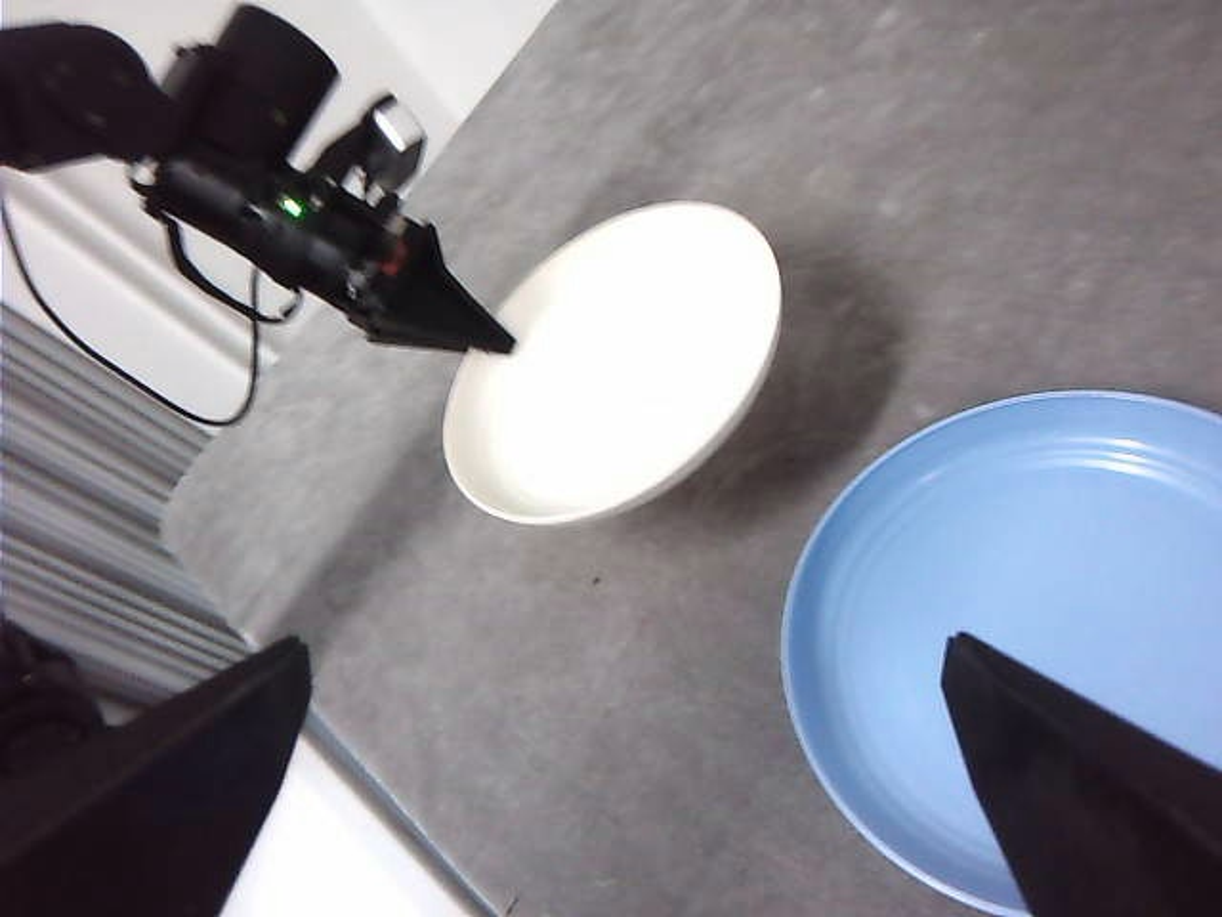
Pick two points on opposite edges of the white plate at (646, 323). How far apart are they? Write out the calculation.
Actual size ≈ 18.5 cm
Edges: (479, 505), (755, 230)
Apparent size = sqrt((755 - 479)^2 + (505 - 230)^2) = 390 px
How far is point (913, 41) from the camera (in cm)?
54.1
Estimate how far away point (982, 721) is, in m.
0.11
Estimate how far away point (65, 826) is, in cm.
7.7
